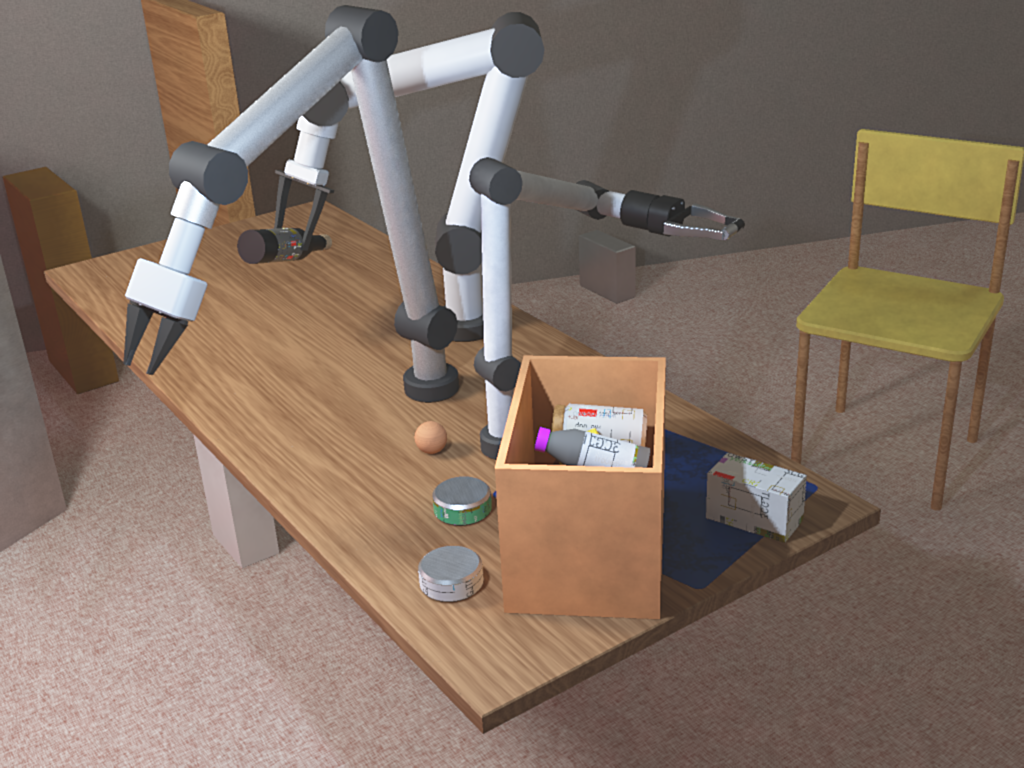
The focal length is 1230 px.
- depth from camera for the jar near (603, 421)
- 1.68 m
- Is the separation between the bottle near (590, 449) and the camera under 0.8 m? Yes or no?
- no
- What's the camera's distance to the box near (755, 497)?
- 1.69 m
